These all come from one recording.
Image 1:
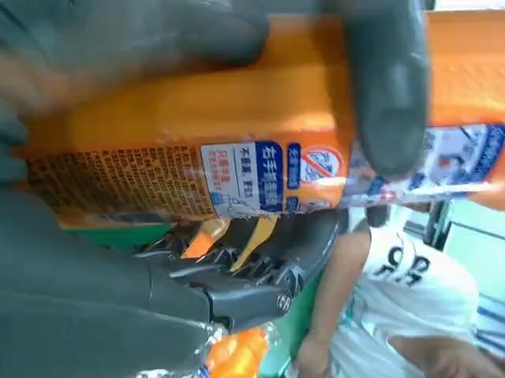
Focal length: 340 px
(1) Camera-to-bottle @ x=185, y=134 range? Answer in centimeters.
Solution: 10.4
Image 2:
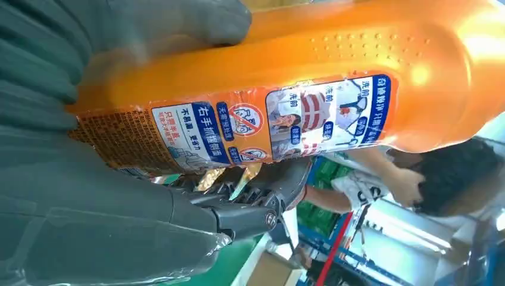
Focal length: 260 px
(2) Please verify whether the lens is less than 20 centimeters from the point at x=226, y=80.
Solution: yes
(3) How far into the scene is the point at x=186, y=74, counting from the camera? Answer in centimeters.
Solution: 10.5
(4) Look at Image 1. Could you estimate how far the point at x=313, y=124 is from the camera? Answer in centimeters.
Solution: 10.1
